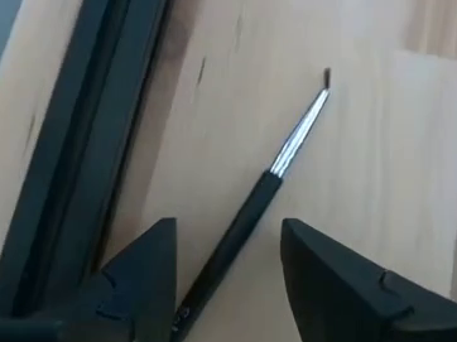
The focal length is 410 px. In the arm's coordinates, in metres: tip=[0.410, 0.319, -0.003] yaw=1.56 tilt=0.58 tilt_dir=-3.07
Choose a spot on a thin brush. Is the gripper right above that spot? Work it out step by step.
Thin brush: pixel (274, 183)
Going straight down, the gripper lands at: (232, 239)
Error right in the picture: about 0.012 m
Error up in the picture: about 0.015 m
Picture right, in the arm's axes = (cos(yaw), sin(yaw)) = (cos(1.56), sin(1.56)) = (0.011, 1.000)
Picture up, in the arm's axes = (-sin(yaw), cos(yaw)) = (-1.000, 0.011)
Move = error right * picture right + error up * picture up = 0.012 * (0.011, 1.000) + 0.015 * (-1.000, 0.011) = (-0.015, 0.012) m
New position = tip + move = (0.410, 0.319) + (-0.015, 0.012) = (0.395, 0.331) m
Length of the move = sqrt((-0.015)^2 + 0.012^2) = 0.019 m
Lined up (within 0.02 m)? 0.019 < 0.02, so yes
